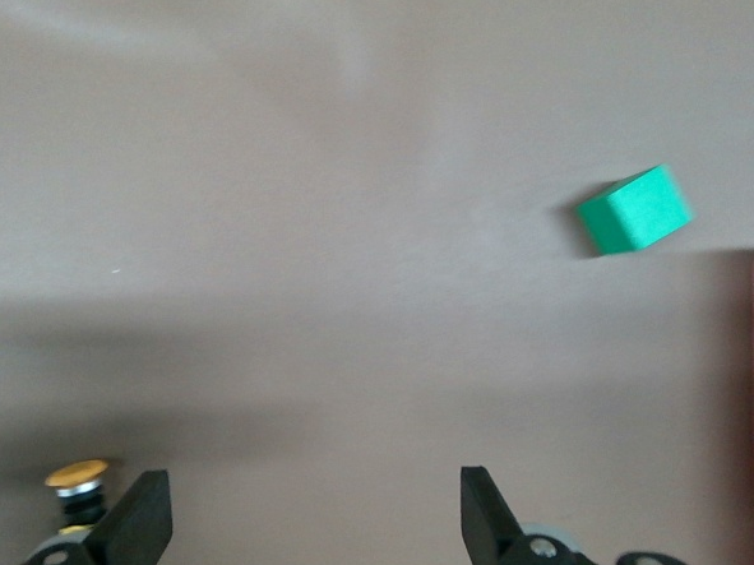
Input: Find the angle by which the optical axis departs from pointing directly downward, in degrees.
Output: about 8°
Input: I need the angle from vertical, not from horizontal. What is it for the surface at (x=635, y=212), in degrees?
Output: about 88°
